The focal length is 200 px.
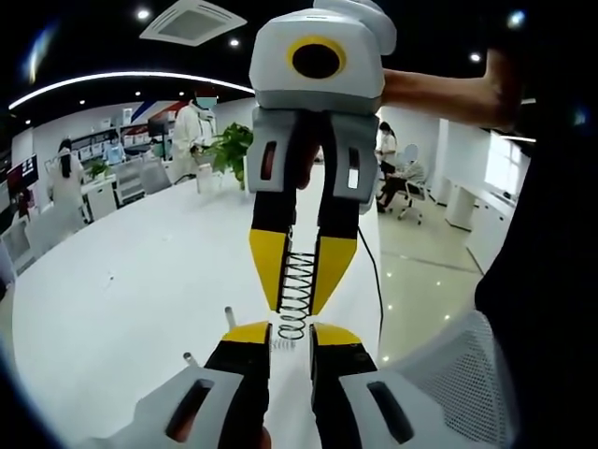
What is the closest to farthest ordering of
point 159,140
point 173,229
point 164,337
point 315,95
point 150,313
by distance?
1. point 315,95
2. point 164,337
3. point 150,313
4. point 173,229
5. point 159,140

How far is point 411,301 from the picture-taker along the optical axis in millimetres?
1379

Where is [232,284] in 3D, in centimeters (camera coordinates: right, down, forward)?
(-12.5, 10.3, 38.0)

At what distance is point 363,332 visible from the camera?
0.286 meters

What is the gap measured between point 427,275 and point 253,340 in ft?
6.992

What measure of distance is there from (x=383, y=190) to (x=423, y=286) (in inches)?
75.22

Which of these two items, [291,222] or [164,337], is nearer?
[291,222]

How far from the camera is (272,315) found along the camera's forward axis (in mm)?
318

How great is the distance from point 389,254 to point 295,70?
7.280 feet

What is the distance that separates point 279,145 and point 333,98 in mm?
44

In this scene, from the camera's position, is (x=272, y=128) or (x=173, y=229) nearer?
(x=272, y=128)

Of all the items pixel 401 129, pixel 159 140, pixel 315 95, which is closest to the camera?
pixel 315 95

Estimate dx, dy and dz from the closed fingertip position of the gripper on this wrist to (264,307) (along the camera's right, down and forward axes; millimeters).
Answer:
(-55, 72, 219)

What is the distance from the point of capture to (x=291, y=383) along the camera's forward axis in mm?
209

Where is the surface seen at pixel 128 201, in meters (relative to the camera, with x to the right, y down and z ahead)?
(-2.329, -0.458, 2.041)

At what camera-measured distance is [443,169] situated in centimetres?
322.9

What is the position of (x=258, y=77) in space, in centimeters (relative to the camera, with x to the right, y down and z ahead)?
(-2.0, -8.7, 8.3)

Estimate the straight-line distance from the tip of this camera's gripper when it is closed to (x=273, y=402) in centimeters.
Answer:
17.1

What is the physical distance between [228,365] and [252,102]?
6.386 meters

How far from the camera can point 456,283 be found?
1492mm

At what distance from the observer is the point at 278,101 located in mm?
103

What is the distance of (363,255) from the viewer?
19.28 inches

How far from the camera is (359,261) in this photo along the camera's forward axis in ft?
1.542

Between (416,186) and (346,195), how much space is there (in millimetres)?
3199

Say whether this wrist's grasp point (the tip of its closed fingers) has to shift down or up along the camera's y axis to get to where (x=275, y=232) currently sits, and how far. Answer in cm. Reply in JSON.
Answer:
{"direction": "up", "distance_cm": 5.9}

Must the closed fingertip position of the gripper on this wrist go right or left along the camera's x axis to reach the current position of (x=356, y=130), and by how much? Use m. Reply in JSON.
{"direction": "right", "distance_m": 0.036}

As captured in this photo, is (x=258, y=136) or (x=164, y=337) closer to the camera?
(x=258, y=136)
